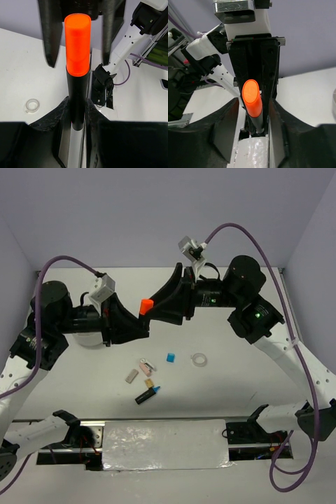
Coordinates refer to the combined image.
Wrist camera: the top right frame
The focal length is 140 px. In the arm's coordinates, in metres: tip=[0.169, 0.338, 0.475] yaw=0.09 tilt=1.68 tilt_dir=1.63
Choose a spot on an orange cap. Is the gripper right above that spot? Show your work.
Orange cap: at (252, 94)
Going straight down, the gripper lands at: (253, 100)
Error right in the picture ≈ 0.008 m
Error up in the picture ≈ -0.014 m, after correcting for the viewing angle (in raw pixels, the point is above the landing spot)
Picture right, in the arm's axes = (cos(yaw), sin(yaw)) = (cos(0.09), sin(0.09)) = (0.996, 0.090)
Picture up, in the arm's axes = (-sin(yaw), cos(yaw)) = (-0.090, 0.996)
Move = error right · picture right + error up · picture up = 0.008 · (0.996, 0.090) + (-0.014) · (-0.090, 0.996) = (0.009, -0.013) m
New position = tip + move = (0.169, 0.338) + (0.009, -0.013) = (0.178, 0.325) m
Length of the move = √(0.009² + (-0.013)²) = 0.016 m
Lined up (within 0.02 m)? 0.016 < 0.02, so yes
